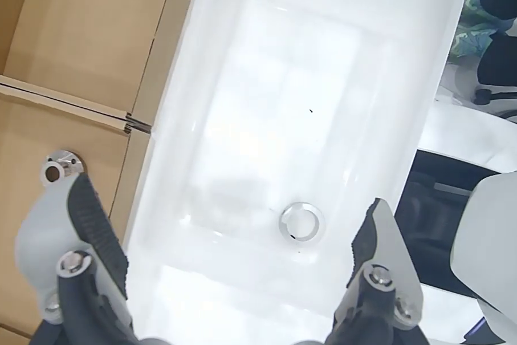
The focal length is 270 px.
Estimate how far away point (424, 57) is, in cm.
29.8
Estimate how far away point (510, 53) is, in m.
0.731
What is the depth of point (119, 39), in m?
0.311
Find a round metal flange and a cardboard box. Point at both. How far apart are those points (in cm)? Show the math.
Round metal flange: at (61, 164), depth ≈ 30.4 cm
Cardboard box: at (38, 49), depth ≈ 31.7 cm
Difference in the image plane ≈ 14.6 cm
Depth difference = 31.7 − 30.4 = 1.3 cm
Total distance = √(difference in the image plane² + depth difference²) = √(14.6² + 1.3²) = 14.7 cm
